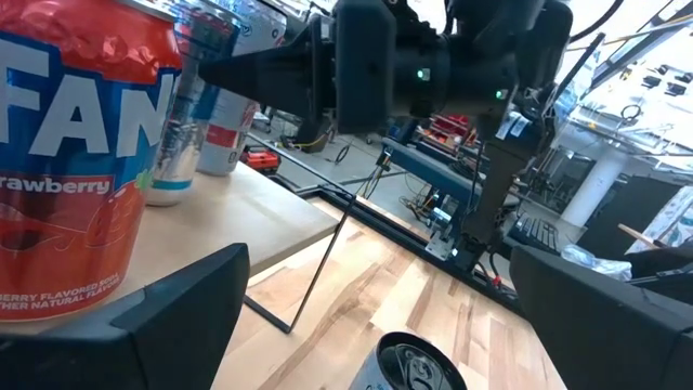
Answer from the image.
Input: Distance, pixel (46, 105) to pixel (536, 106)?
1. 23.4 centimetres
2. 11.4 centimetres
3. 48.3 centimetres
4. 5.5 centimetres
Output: 3. 48.3 centimetres
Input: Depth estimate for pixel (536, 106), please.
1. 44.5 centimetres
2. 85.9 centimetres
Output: 1. 44.5 centimetres
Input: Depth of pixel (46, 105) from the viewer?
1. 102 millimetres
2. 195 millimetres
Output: 1. 102 millimetres
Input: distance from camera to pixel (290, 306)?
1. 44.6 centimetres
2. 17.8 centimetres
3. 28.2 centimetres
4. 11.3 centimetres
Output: 1. 44.6 centimetres
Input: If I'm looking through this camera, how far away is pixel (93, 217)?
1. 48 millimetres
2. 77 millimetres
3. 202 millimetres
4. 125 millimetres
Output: 4. 125 millimetres
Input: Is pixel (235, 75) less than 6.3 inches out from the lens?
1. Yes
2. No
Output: 2. No
